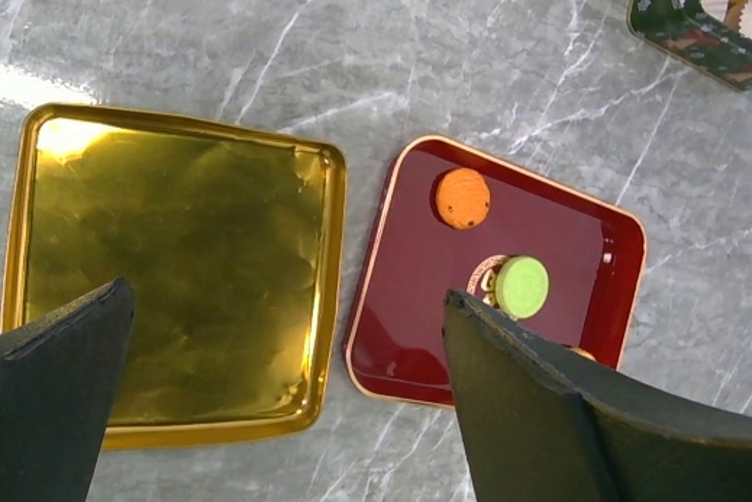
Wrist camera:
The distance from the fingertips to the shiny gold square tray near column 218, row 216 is 0.180m.
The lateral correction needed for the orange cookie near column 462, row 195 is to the right.
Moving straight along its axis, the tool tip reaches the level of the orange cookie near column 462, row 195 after 0.180m.
